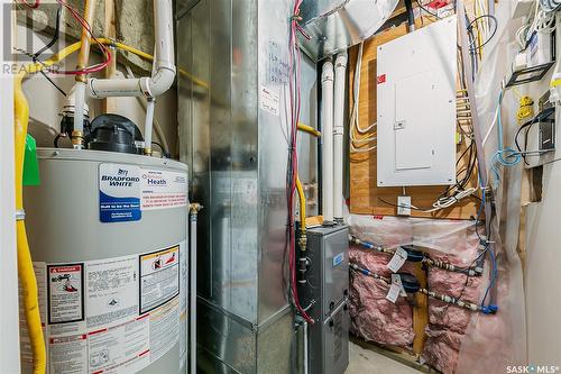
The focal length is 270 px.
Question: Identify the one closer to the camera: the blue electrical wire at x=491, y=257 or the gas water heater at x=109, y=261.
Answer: Closer: the gas water heater

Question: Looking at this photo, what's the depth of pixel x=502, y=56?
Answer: The camera is 131.8 cm from pixel x=502, y=56.

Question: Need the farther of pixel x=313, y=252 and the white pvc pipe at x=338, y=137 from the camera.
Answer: It's the white pvc pipe at x=338, y=137.

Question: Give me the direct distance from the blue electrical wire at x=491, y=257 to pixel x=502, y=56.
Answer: That's roughly 98.5 cm.

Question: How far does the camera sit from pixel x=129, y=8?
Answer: That's 116.8 cm.

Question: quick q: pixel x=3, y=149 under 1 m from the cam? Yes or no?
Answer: yes

